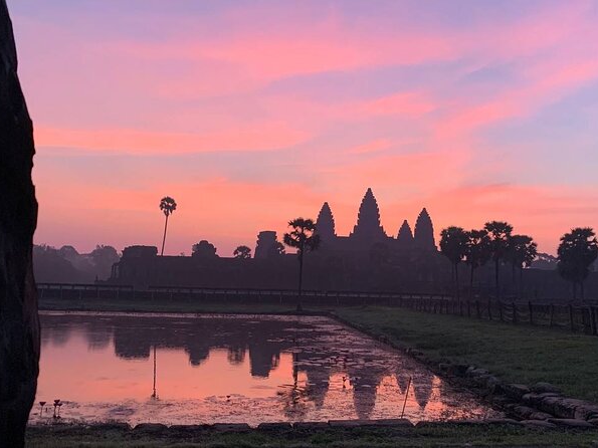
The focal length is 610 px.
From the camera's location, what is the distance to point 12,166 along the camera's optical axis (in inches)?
179

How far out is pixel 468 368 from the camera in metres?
14.7

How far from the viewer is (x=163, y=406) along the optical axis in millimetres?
10904

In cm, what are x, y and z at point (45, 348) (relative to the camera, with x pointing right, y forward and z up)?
(-791, 1899, -388)

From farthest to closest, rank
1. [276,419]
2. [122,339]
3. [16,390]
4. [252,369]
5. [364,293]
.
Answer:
1. [364,293]
2. [122,339]
3. [252,369]
4. [276,419]
5. [16,390]

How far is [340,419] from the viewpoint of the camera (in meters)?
9.73

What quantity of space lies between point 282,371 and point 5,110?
39.9 feet

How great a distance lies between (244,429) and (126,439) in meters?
1.56

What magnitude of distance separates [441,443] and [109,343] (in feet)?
53.3

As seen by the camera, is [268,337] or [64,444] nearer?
[64,444]

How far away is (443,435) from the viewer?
8.02 meters

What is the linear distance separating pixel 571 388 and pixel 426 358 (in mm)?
6566

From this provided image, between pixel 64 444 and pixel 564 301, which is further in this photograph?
pixel 564 301

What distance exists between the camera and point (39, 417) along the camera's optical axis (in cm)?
959

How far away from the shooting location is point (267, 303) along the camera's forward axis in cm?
5354

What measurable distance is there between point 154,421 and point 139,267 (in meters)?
70.1

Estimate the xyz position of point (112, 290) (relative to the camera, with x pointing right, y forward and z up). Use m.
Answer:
(-16.07, 52.29, -5.74)

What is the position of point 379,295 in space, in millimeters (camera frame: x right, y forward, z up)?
(8140, 61813, -7276)

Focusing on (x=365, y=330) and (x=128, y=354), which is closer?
(x=128, y=354)

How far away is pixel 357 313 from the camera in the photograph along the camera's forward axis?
40561 mm

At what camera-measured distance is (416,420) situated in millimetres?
9983

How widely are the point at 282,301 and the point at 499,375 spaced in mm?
41216

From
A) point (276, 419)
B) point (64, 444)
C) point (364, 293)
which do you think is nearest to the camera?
point (64, 444)
